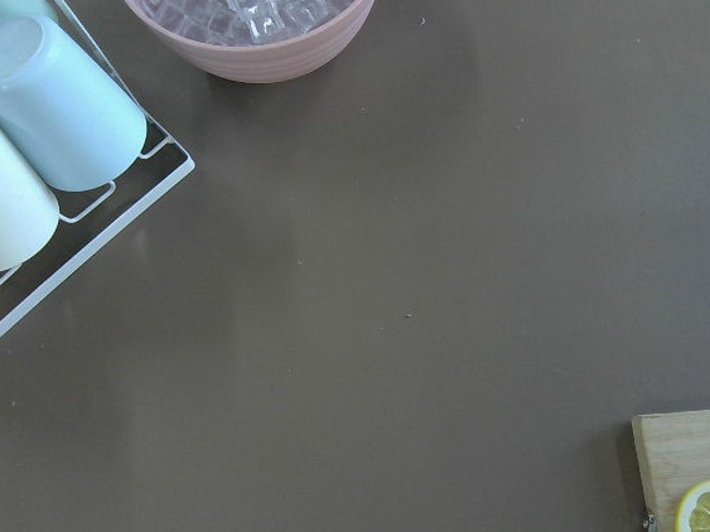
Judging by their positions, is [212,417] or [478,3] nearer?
[212,417]

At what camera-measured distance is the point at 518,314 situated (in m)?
0.422

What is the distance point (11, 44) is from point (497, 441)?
0.375 m

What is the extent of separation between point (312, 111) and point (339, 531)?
31.3 centimetres

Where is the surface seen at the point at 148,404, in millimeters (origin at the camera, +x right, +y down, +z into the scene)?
(-144, 96, 412)

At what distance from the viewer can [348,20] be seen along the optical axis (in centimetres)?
40.0

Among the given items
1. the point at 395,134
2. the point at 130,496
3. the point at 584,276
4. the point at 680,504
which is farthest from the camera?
the point at 395,134

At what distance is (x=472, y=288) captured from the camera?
0.429m

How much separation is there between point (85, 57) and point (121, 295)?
0.565 ft

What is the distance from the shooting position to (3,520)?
394mm

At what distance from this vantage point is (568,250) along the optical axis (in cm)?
43.5

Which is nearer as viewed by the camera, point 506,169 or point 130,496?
point 130,496

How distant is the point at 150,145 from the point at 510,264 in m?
0.289

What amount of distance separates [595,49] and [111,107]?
37.8cm

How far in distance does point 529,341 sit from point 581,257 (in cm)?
7.6

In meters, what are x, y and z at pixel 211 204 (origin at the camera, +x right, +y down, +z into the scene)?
(-0.110, -0.047, 0.454)

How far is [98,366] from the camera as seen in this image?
0.421 m

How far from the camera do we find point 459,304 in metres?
0.426

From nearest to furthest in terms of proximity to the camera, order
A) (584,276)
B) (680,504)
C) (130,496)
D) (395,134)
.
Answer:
(680,504), (130,496), (584,276), (395,134)

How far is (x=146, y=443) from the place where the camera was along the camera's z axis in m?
0.405

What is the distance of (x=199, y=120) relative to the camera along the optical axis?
0.475 meters

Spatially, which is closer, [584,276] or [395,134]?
[584,276]

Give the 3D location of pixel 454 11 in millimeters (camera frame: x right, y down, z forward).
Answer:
(85, -216, 498)
